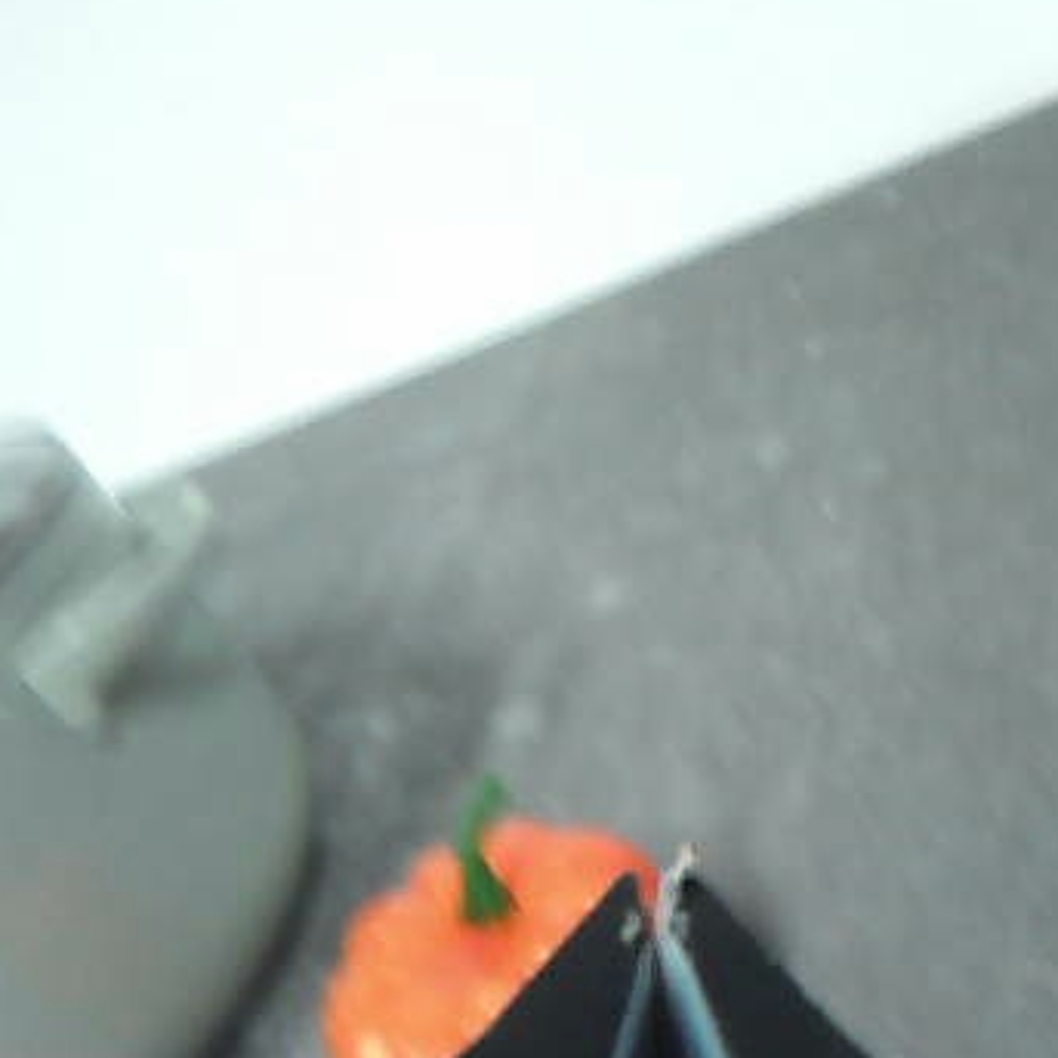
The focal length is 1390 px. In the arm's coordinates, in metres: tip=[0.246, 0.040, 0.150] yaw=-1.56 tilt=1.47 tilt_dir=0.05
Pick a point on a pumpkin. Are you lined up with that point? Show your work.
Pumpkin: pixel (454, 970)
Going straight down, the gripper lands: below the image
Offset right in the image ≈ -0.076 m
Offset up in the image ≈ 0.110 m
Image right, in the arm's axes = (cos(yaw), sin(yaw)) = (cos(-1.56), sin(-1.56)) = (0.011, -1.000)
Image up, in the arm's axes = (-sin(yaw), cos(yaw)) = (1.000, 0.011)
Move = offset right × image right + offset up × image up = -0.076 × (0.011, -1.000) + 0.110 × (1.000, 0.011) = (0.109, 0.077) m
Goal = tip + move = (0.246, 0.040) + (0.109, 0.077) = (0.355, 0.117) m
Length of the move = √(0.109² + 0.077²) = 0.133 m
Lined up (within 0.02 m)? 0.133 ≥ 0.02, so no
